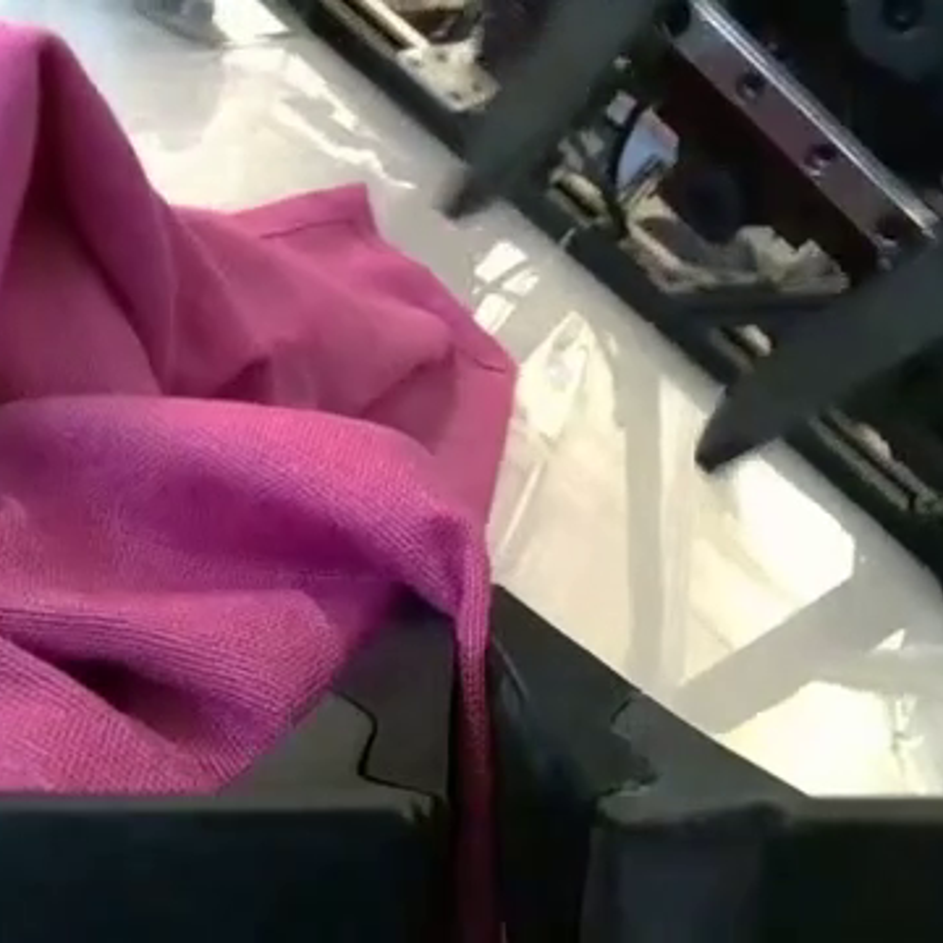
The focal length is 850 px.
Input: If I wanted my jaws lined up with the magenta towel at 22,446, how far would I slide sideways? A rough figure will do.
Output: left 6 cm
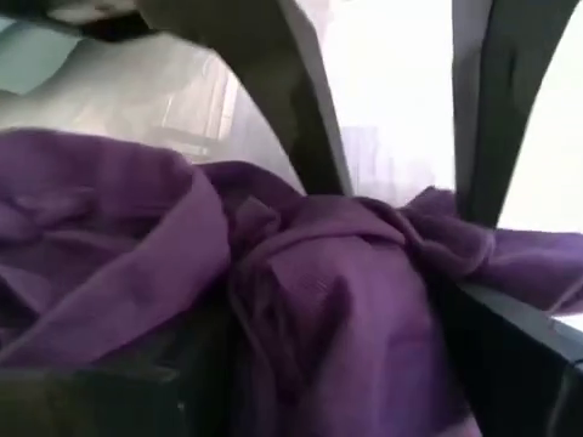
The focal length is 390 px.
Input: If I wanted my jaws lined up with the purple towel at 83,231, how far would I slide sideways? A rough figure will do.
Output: left 7 cm
